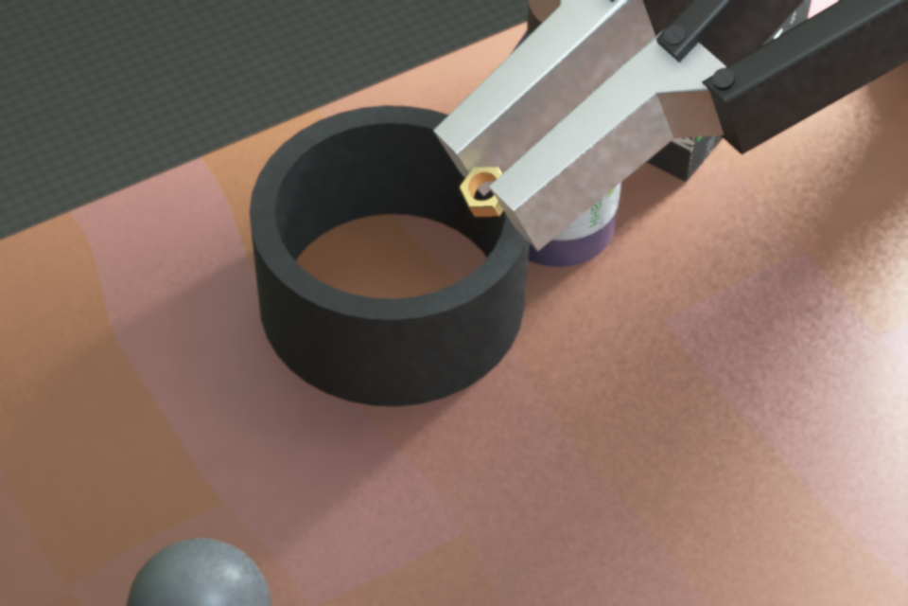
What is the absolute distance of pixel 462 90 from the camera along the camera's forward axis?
71.2 centimetres

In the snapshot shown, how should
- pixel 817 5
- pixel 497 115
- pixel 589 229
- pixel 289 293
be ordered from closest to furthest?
pixel 497 115
pixel 289 293
pixel 589 229
pixel 817 5

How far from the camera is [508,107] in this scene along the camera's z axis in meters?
0.40

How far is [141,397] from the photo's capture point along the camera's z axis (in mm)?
622

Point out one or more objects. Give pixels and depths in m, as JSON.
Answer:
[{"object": "nut", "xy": [474, 183], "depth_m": 0.407}]

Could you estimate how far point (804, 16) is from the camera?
2.337 ft

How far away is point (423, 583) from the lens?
0.58m

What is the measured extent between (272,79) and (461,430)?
1.14 metres

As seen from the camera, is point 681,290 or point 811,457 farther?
point 681,290

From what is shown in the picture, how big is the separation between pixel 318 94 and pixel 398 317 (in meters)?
1.14

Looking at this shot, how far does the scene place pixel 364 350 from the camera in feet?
1.96

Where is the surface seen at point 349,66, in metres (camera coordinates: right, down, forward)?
(-0.097, -0.219, 1.721)

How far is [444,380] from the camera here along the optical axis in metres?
0.61

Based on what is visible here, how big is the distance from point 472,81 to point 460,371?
14.6 centimetres

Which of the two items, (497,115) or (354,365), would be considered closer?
(497,115)

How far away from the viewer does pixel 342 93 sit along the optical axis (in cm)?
170.1

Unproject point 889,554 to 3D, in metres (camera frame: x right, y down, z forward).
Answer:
(0.138, 0.080, 0.590)

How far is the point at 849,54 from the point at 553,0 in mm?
210
